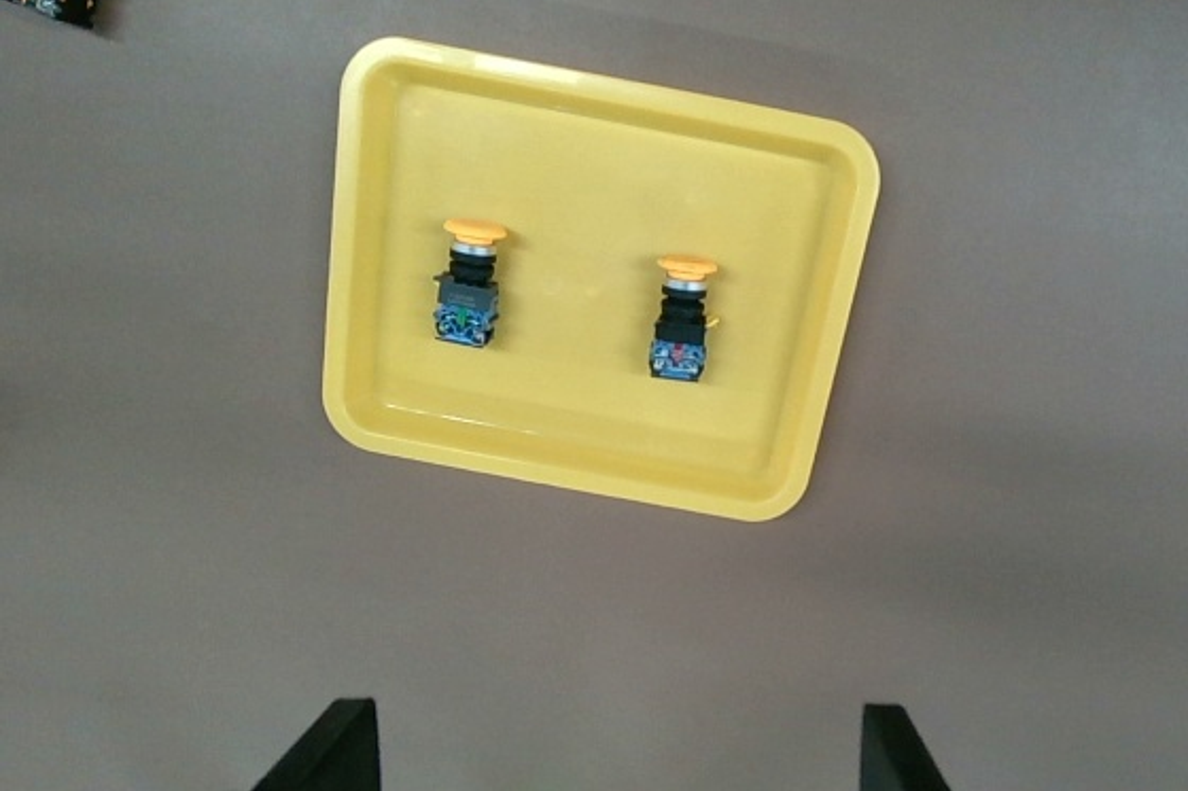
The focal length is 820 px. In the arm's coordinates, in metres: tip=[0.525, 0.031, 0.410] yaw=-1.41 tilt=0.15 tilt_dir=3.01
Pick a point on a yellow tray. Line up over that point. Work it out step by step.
Yellow tray: pixel (605, 177)
Spot straight below the gripper: (687, 364)
Error right in the picture ≈ -0.053 m
Error up in the picture ≈ 0.119 m
Picture right, in the arm's axes = (cos(yaw), sin(yaw)) = (cos(-1.41), sin(-1.41)) = (0.160, -0.987)
Picture up, in the arm's axes = (-sin(yaw), cos(yaw)) = (0.987, 0.160)
Move = error right · picture right + error up · picture up = -0.053 · (0.160, -0.987) + 0.119 · (0.987, 0.160) = (0.109, 0.071) m
New position = tip + move = (0.525, 0.031) + (0.109, 0.071) = (0.634, 0.102) m
Length of the move = √(0.109² + 0.071²) = 0.130 m
Already lined up (within 0.02 m)? 0.130 ≥ 0.02, so no
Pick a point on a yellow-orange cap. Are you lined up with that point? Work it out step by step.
Yellow-orange cap: pixel (474, 232)
Spot straight below the gripper: (687, 364)
Error right in the picture ≈ -0.135 m
Error up in the picture ≈ 0.086 m
Picture right, in the arm's axes = (cos(yaw), sin(yaw)) = (cos(-1.41), sin(-1.41)) = (0.160, -0.987)
Picture up, in the arm's axes = (-sin(yaw), cos(yaw)) = (0.987, 0.160)
Move = error right · picture right + error up · picture up = -0.135 · (0.160, -0.987) + 0.086 · (0.987, 0.160) = (0.063, 0.147) m
New position = tip + move = (0.525, 0.031) + (0.063, 0.147) = (0.588, 0.178) m
Length of the move = √(0.063² + 0.147²) = 0.160 m
Lined up (within 0.02 m)? 0.160 ≥ 0.02, so no
